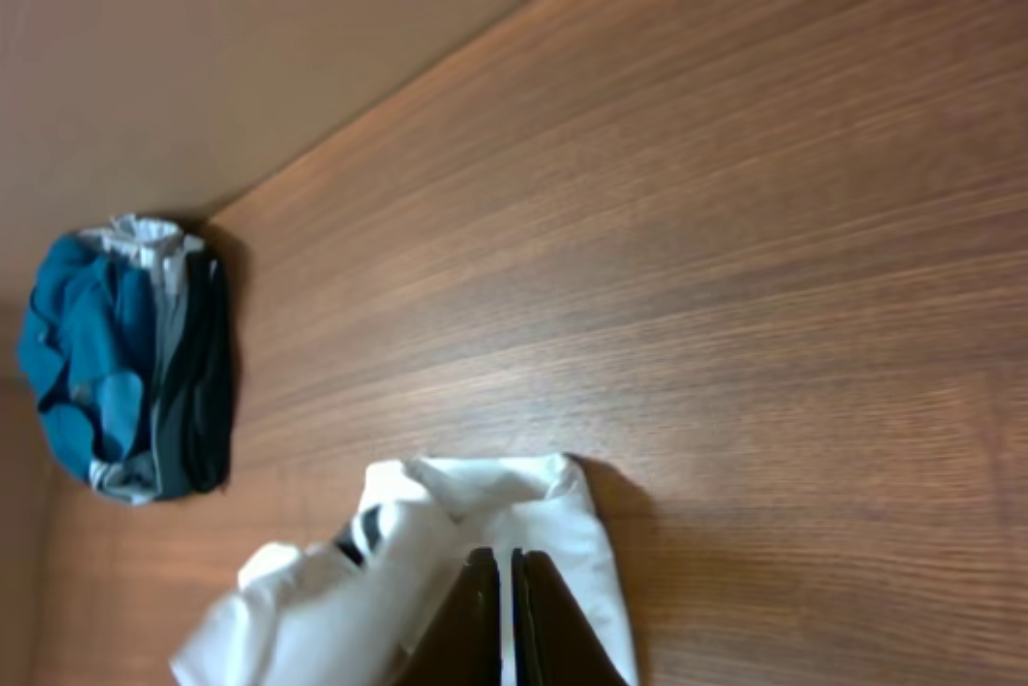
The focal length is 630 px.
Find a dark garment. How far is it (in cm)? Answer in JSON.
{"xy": [88, 328], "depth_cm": 57.9}
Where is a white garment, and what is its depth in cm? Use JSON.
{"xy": [306, 636], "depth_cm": 21.1}
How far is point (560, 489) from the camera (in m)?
0.33
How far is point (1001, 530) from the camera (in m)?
0.22
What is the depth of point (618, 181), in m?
0.35
